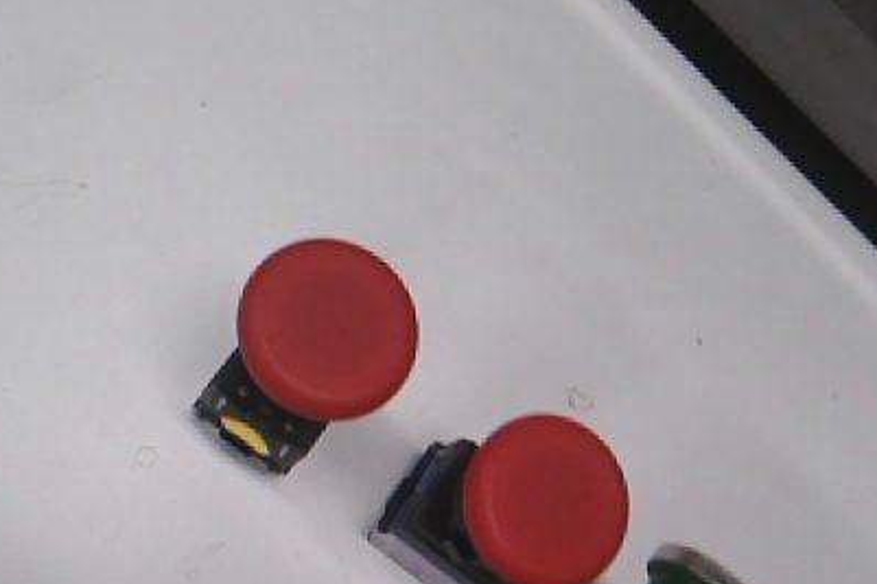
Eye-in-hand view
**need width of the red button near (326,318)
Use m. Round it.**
0.04m

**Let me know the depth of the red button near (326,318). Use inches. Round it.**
9in

